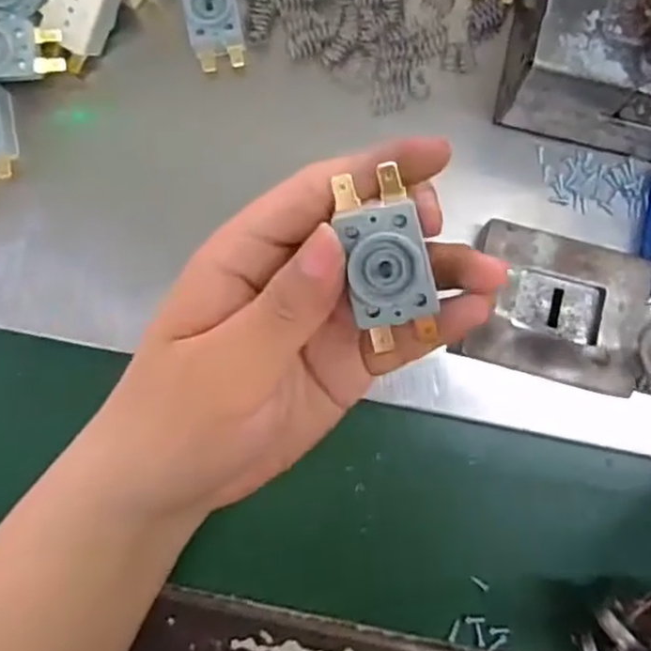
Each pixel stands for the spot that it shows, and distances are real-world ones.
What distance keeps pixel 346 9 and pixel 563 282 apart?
18.1 centimetres

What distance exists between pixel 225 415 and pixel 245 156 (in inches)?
7.33

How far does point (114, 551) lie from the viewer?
0.27m

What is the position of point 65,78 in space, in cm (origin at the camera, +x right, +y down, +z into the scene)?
(-13.7, -13.4, 35.9)

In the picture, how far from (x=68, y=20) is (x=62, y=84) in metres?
0.04

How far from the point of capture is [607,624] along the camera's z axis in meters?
0.30

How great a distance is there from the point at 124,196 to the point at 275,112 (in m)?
0.09

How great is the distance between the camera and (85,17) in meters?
0.33

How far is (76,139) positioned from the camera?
0.36 metres

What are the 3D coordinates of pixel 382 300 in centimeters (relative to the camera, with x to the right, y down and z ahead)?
(1.8, -1.0, 21.1)

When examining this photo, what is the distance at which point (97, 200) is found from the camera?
360 millimetres

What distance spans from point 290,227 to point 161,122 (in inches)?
7.04

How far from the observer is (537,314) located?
31.9 cm

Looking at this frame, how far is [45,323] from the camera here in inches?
13.89

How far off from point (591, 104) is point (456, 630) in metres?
0.25

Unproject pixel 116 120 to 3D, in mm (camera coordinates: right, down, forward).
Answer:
(-109, -111, 360)

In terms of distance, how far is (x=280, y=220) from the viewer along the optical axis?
219mm

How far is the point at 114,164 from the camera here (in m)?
0.36
